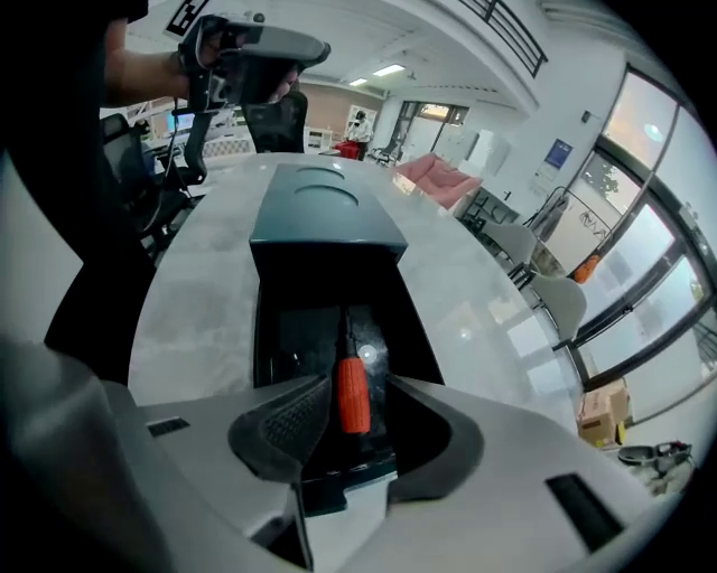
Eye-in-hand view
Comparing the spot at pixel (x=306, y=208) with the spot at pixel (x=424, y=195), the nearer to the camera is the spot at pixel (x=306, y=208).
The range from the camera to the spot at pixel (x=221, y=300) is 0.156 metres.
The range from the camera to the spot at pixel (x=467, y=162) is 2.246 metres.
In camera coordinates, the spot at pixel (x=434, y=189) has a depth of 1.239 metres.
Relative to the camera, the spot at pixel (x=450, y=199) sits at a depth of 1.027 metres.
